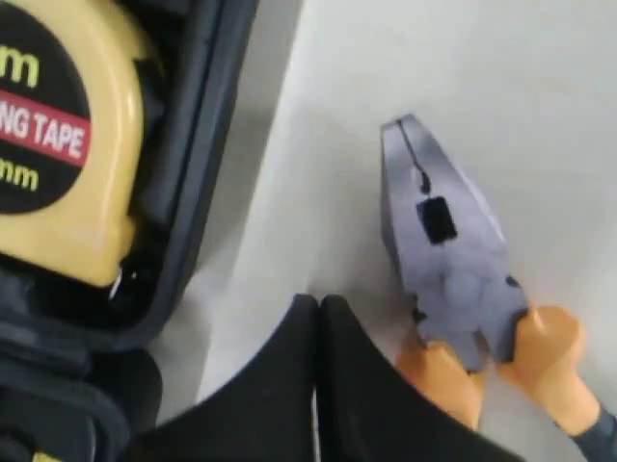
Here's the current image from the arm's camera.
Euclidean distance the tape measure at (58,164) to the spot at pixel (89,343)	4.1 cm
the tape measure at (58,164) depth value	9.6 cm
distant one of the spot at pixel (287,423), the spot at pixel (468,89)	the spot at pixel (468,89)
measured depth of the spot at pixel (89,343)	10.7 cm
